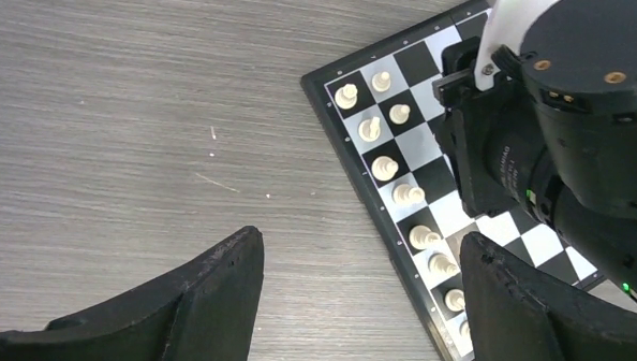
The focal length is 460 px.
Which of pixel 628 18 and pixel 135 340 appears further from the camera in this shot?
pixel 628 18

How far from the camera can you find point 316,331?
38.6 centimetres

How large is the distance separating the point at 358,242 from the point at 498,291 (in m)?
0.295

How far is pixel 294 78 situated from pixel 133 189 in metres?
0.156

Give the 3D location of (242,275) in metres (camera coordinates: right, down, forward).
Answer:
(-0.020, 0.025, 0.126)

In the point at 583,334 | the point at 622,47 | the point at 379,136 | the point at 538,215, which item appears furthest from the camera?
the point at 379,136

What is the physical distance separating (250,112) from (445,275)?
210mm

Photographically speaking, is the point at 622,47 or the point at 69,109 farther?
the point at 69,109

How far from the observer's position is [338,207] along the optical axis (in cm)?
39.3

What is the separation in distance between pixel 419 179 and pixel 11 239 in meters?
0.318

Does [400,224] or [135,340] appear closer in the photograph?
[135,340]

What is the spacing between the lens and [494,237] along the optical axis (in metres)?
0.387

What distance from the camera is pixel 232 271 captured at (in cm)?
11.7

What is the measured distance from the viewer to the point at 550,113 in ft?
0.414

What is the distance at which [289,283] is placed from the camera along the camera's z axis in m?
0.387

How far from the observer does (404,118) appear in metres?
0.380

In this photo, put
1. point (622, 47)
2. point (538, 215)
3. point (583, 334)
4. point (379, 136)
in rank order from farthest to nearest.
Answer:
point (379, 136), point (538, 215), point (622, 47), point (583, 334)

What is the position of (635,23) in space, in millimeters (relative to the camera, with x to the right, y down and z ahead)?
(84, -42, 114)

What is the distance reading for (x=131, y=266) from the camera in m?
0.377

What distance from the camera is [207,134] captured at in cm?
38.7

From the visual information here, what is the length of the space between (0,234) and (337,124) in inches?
10.50

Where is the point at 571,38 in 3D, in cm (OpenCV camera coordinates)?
(7.2, -4.1, 12.5)

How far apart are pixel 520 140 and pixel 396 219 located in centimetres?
18.5
